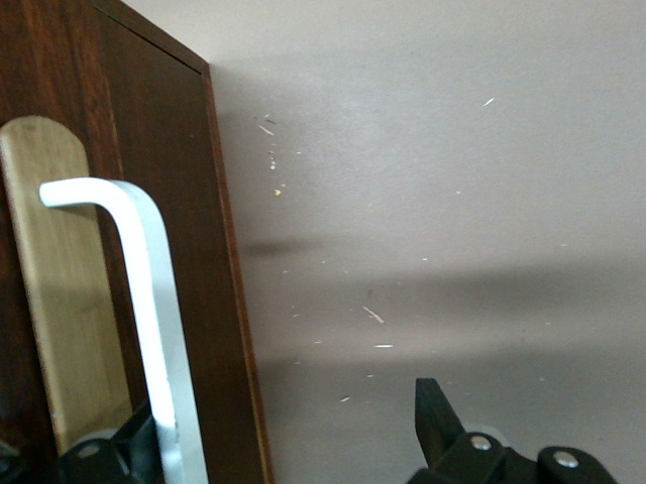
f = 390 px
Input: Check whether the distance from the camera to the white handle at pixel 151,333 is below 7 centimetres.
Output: no
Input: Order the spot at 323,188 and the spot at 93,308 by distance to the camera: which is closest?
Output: the spot at 93,308
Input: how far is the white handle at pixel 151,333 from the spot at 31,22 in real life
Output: I get 11.4 centimetres.
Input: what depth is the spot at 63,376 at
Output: Approximately 12.2 centimetres.
